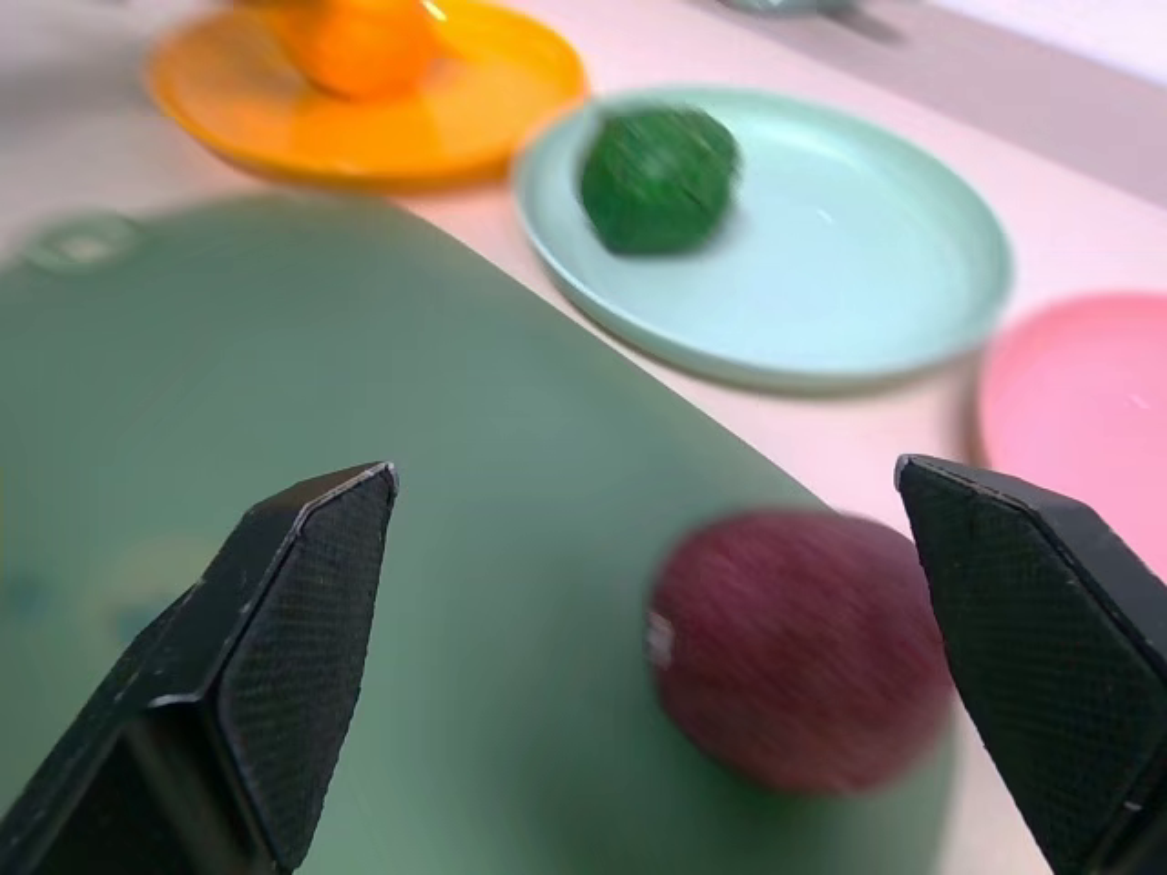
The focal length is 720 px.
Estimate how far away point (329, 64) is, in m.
0.326
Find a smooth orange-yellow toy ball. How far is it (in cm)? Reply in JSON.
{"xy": [361, 50], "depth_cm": 32.8}
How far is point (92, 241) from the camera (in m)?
0.263
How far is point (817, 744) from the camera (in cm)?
13.4
